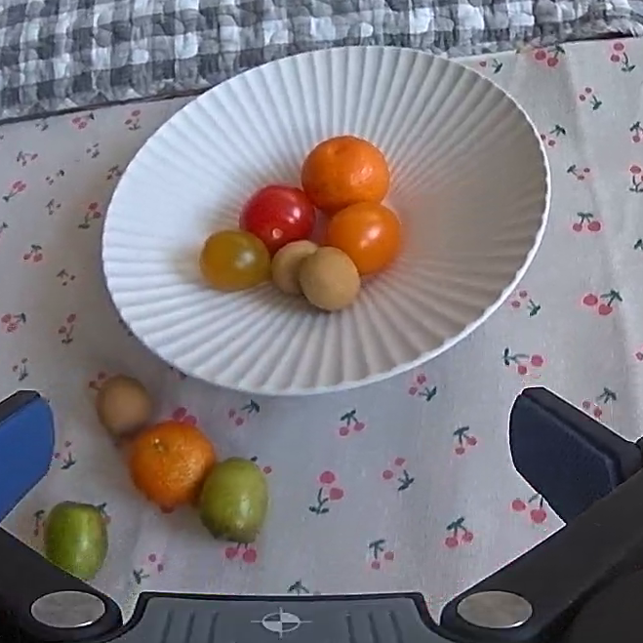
### Is the white ribbed plate located at (468, 166) closest to the right or left edge of the photo?
Right

### If a list named the orange tomato located at (343, 170) as the compact one and the white ribbed plate located at (468, 166) as the bulky one, would the list contain an error?
No

